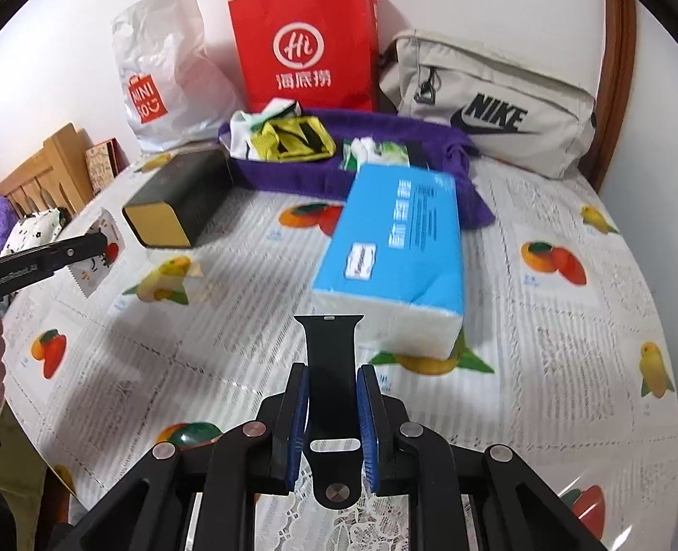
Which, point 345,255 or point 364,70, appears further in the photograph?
point 364,70

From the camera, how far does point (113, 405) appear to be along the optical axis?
0.543 feet

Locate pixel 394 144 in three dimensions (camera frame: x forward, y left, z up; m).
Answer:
(0.349, -0.070, 0.167)

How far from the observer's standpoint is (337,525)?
0.12 m

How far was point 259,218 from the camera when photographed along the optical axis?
305 millimetres

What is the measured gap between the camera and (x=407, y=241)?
18.0 cm

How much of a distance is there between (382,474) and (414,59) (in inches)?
19.55

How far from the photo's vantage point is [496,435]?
14.7 centimetres

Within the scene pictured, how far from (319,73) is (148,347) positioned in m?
0.46

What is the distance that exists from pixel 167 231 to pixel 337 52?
1.228 feet

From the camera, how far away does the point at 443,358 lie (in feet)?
0.61

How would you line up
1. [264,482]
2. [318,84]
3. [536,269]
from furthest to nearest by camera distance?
[318,84] > [536,269] > [264,482]

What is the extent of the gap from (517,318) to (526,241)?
0.10m

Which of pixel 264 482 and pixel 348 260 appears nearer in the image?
pixel 264 482

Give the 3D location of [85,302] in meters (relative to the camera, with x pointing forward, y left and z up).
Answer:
(0.239, 0.281, -0.023)

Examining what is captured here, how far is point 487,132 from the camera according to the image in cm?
36.4

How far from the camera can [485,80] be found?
1.065ft

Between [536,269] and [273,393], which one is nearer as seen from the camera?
[273,393]

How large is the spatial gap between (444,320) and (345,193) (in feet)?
0.64

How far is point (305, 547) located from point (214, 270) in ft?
0.76

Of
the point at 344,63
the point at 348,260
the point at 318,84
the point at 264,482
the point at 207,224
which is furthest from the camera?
the point at 318,84

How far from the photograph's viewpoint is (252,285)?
0.795 ft

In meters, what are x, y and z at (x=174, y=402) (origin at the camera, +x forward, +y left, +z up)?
(0.171, 0.116, -0.088)
